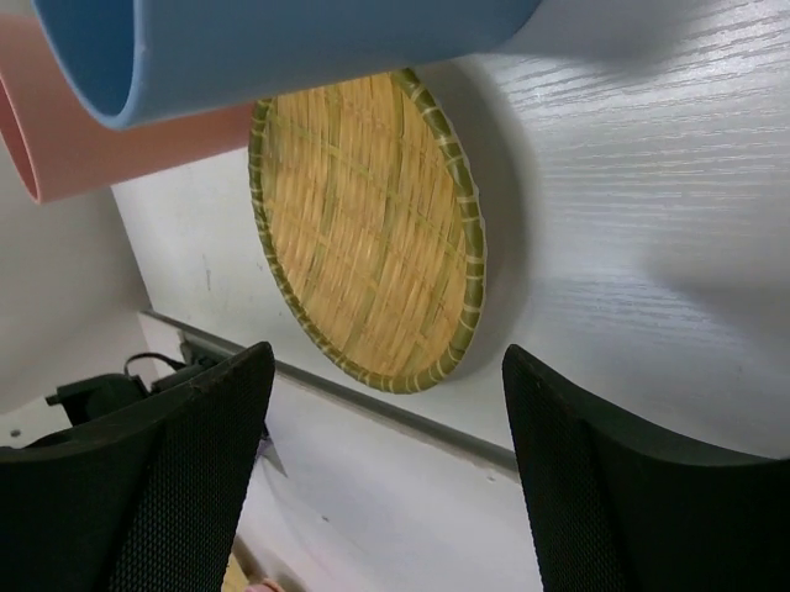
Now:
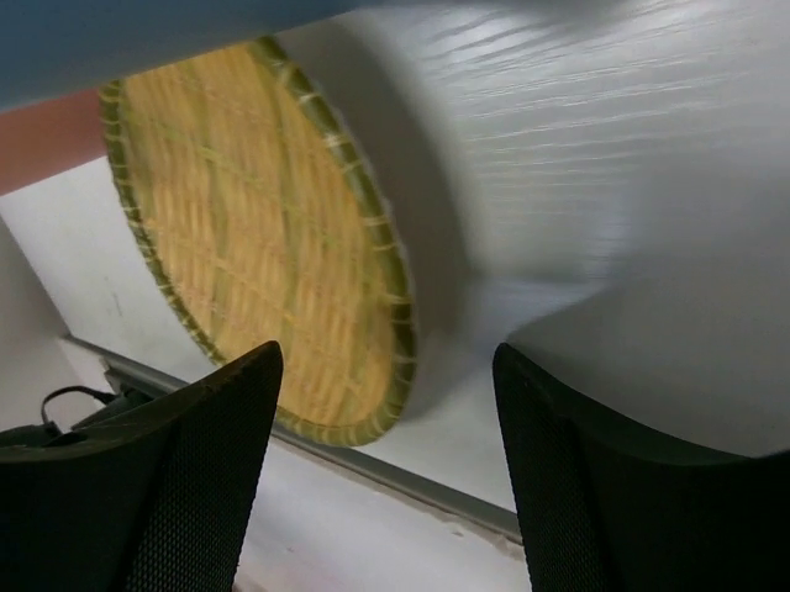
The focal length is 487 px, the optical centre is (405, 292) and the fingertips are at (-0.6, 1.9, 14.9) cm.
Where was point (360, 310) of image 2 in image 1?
[439, 276]
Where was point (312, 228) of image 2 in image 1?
[409, 210]
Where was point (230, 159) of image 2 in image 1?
[350, 155]
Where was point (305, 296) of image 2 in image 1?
[391, 267]
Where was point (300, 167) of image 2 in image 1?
[410, 162]
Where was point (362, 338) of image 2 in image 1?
[436, 299]
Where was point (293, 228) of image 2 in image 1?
[392, 211]
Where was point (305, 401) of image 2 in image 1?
[376, 357]
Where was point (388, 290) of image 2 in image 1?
[467, 253]
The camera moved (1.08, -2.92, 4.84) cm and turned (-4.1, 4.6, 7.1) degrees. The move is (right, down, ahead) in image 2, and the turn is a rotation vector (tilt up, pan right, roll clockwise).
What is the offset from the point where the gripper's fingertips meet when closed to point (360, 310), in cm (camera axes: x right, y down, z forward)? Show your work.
Match in image 1: (439, 276)
Lens distortion: small
Corrected for the turn = (439, 276) rotated by (4.1, -4.6, -7.1) degrees = (396, 239)
Disparity in y = 239 - 310 = -71 px
Pixels from centre = 239 - 292 = -53 px
Depth = (focal length · move down - pixels from centre · move ahead) / disparity = (487 · (-2.92) - (-53) · 4.84) / (-71) = (-1422.04 - (-256.52)) / (-71) = -1165.52 / (-71) = 16.4 cm
Right of the camera = (x - centre x) · depth / focal length = (360 - 405) · 16.4 / 487 = -1.5 cm
Down from the camera = (y - centre y) · depth / focal length = (310 - 292) · 16.4 / 487 = 0.6 cm
From the fingertips = (right, down, depth) - fingertips = (-1.5, 0.6, 16.4) - (-0.6, 1.9, 14.9) = (-0.9, -1.3, 1.5) cm
Between the fingers? no
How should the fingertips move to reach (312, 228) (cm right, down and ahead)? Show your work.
Match in image 1: (409, 210)
Lens distortion: small
Corrected for the turn = (409, 210) rotated by (4.1, -4.6, -7.1) degrees = (357, 176)
Disparity in y = 176 - 228 = -52 px
Pixels from centre = 176 - 292 = -116 px
Depth = (focal length · move down - pixels from centre · move ahead) / disparity = (487 · (-2.92) - (-116) · 4.84) / (-52) = (-1422.04 - (-561.44)) / (-52) = -860.6 / (-52) = 16.6 cm
Right of the camera = (x - centre x) · depth / focal length = (312 - 405) · 16.6 / 487 = -3.2 cm
Down from the camera = (y - centre y) · depth / focal length = (228 - 292) · 16.6 / 487 = -2.2 cm
From the fingertips = (right, down, depth) - fingertips = (-3.2, -2.2, 16.6) - (-0.6, 1.9, 14.9) = (-2.6, -4.1, 1.7) cm
Between the fingers? no
